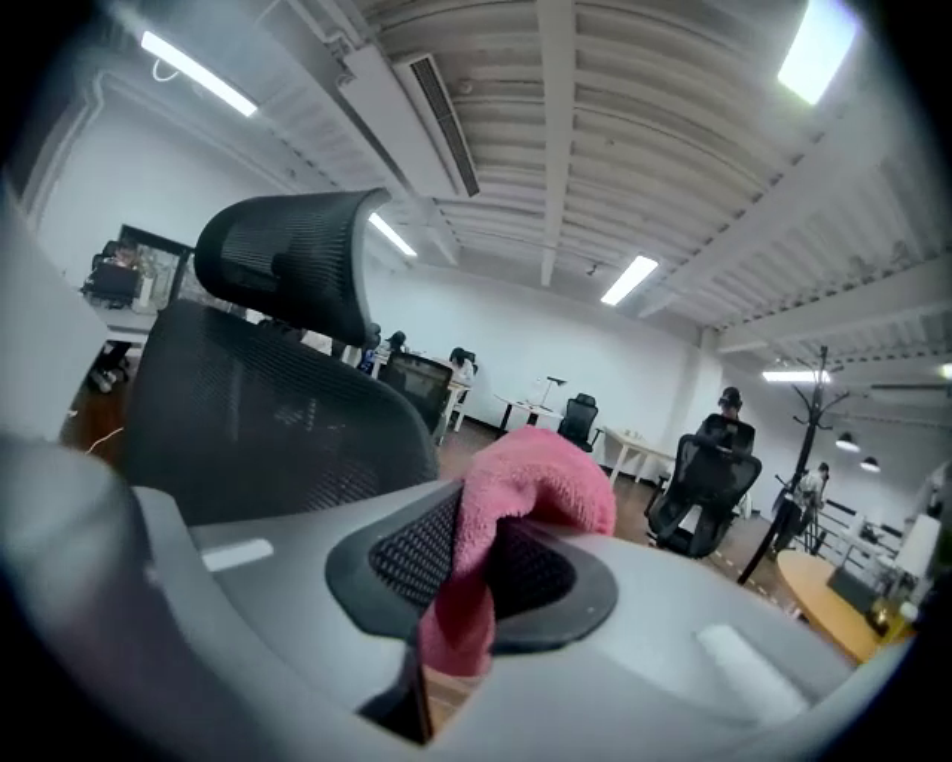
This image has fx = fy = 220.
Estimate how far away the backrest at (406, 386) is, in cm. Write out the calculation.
True size ≈ 47.7 cm
Edge pixels: (380, 377), (446, 401)
Apparent size = √((446 − 380)² + (401 − 377)²) = 70 px
Depth = focal length × true size / apparent size = 220 × 47.7 / 70 = 149.9 cm
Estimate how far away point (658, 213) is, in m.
1.49
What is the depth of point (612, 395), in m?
3.22
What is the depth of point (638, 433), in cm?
307.1
